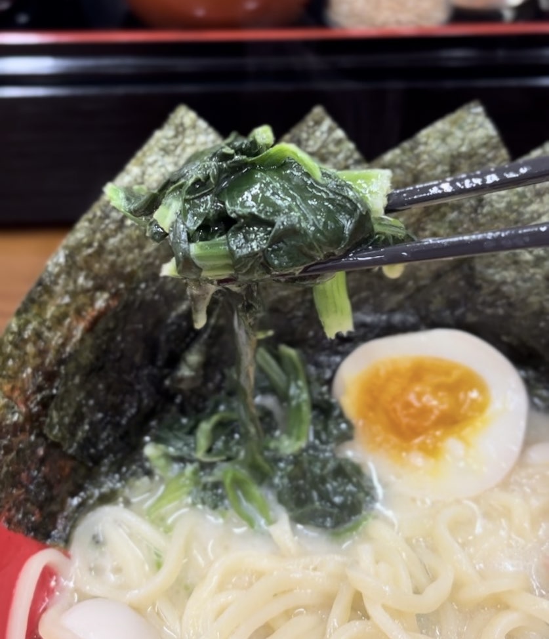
Measured end to end, the green vegetable @ column 260, row 218 is approximately 59 mm.
The direct distance between the green vegetable @ column 260, row 218 and the soft boiled egg half @ column 433, row 411 works out to 77 mm.
A gripper closing on the soft boiled egg half @ column 433, row 411 needs an opening of about 42 mm.
